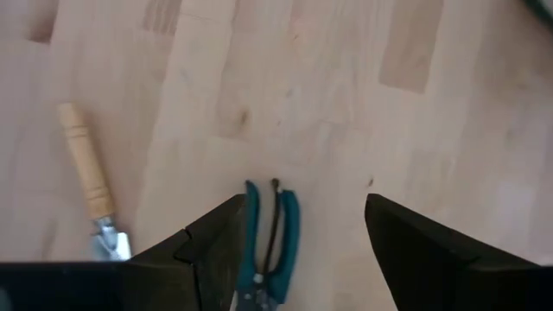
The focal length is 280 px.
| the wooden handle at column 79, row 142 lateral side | Left. |
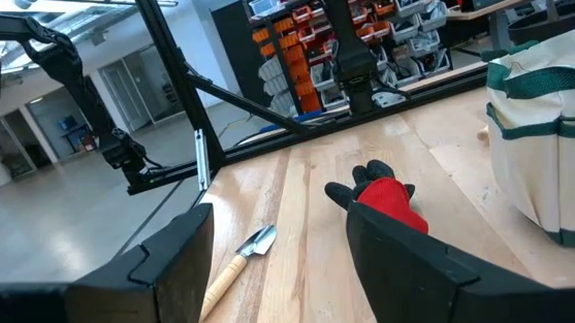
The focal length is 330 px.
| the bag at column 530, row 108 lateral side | Right. |
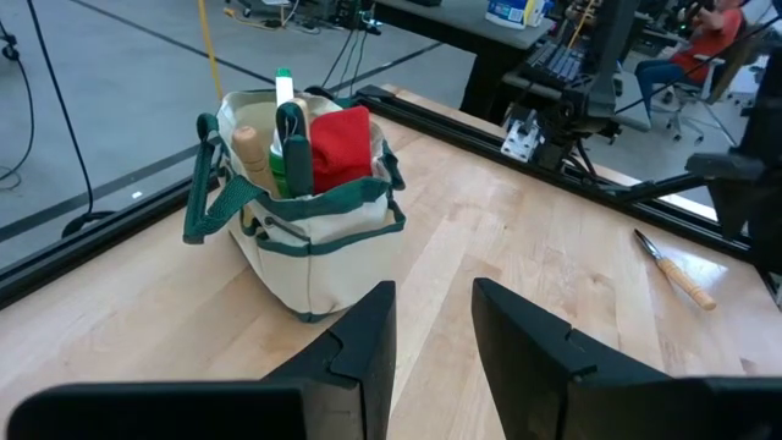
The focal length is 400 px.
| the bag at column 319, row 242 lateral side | Left. |
